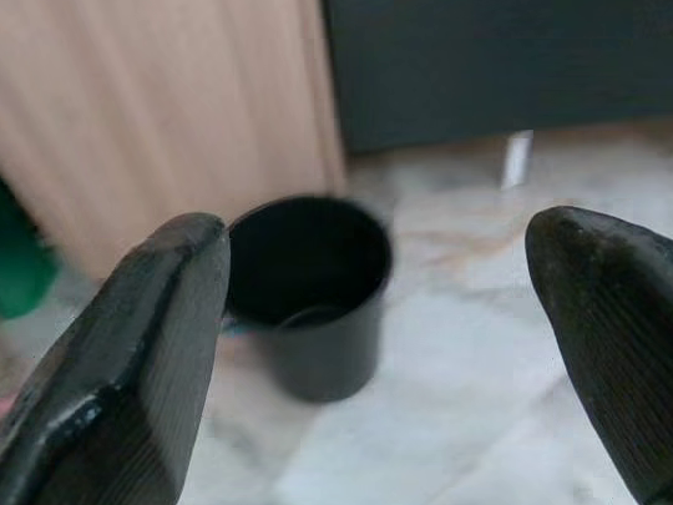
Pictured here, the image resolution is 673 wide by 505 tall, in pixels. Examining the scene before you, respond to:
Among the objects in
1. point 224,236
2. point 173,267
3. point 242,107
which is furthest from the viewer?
point 242,107

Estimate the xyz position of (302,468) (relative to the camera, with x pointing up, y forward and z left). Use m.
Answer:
(-0.355, 0.834, 0.057)

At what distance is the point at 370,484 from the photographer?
2.653 feet

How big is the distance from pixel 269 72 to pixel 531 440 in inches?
27.68

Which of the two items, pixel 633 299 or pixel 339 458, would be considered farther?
pixel 339 458

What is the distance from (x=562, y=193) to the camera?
46.63 inches

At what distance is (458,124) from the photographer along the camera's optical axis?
3.158 feet

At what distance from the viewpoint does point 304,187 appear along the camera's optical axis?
2.906 ft

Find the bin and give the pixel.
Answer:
[314, 284]

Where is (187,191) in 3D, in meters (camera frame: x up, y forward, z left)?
(0.108, 0.884, 0.263)

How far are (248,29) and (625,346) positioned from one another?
2.307 feet

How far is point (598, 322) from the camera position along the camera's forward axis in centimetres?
7.9

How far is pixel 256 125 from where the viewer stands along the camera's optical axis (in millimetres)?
792

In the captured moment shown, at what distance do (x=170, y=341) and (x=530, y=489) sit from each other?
0.862 m

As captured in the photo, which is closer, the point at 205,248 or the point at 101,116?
the point at 205,248

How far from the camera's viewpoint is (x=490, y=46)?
33.93 inches

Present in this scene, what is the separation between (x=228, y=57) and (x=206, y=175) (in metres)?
0.219

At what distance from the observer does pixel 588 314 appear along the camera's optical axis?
0.082 meters
